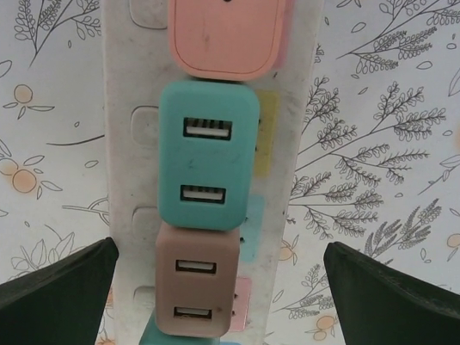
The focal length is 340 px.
Determine how far the end effector tips are from the pink plug at (225, 34).
[A] 0.09 m
[B] 0.14 m
-> [A]
What's the spacing between the jaw tips and the white socket strip at (290, 128)?
[A] 0.06 m
[B] 0.11 m
[C] 0.19 m
-> [A]
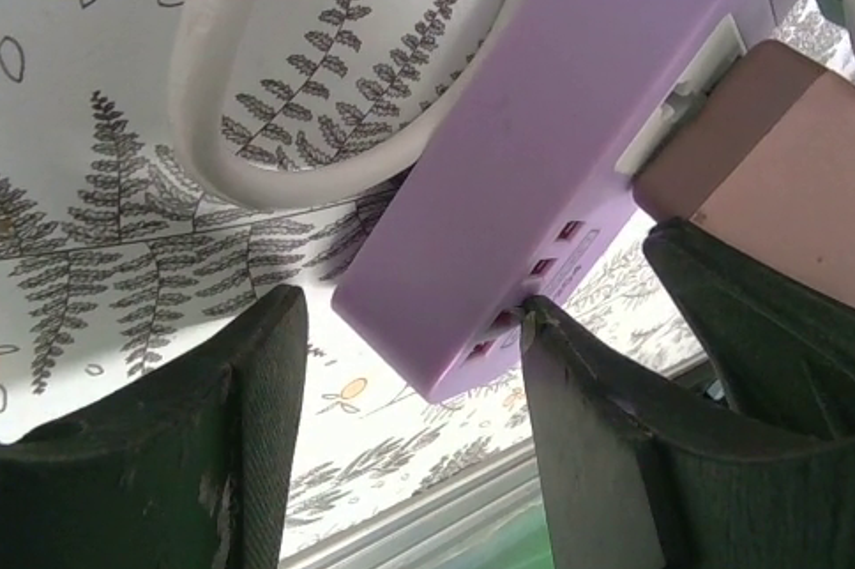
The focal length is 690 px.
Determine how far the end effector tips are from the purple power strip.
[A] 0.04 m
[B] 0.07 m
-> [B]
What's the spacing between the jaw tips and the pink-brown cube plug?
[A] 0.28 m
[B] 0.53 m
[C] 0.15 m
[D] 0.08 m
-> [D]
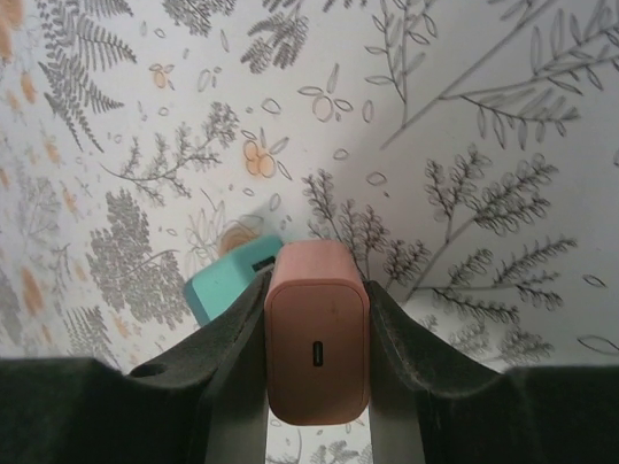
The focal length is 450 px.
Determine how far the end effector tips are from the pink plug at (316, 353).
[A] 0.05 m
[B] 0.03 m
[C] 0.02 m
-> [B]
What's the spacing between the jaw tips and the teal plug at (226, 285)?
[A] 0.01 m
[B] 0.04 m
[C] 0.09 m
[D] 0.02 m
-> [B]
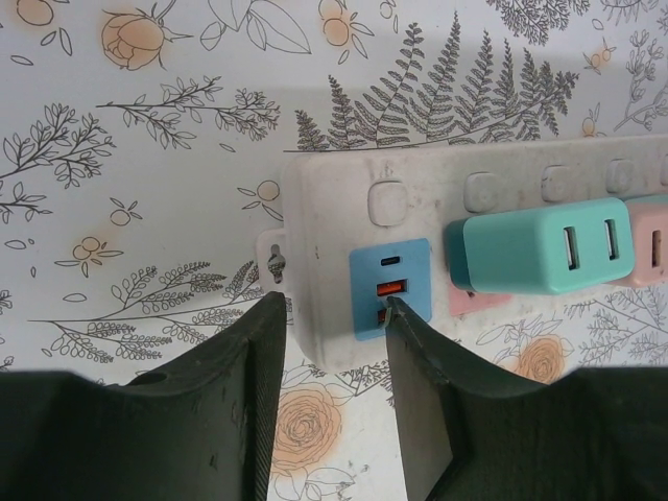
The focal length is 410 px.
Determine how far the end effector tips are from the white cloth at (157, 158).
[A] 0.12 m
[B] 0.08 m
[C] 0.19 m
-> [B]
What's the spacing between the jaw tips and the power strip at (419, 177)?
[A] 0.05 m
[B] 0.09 m
-> [A]
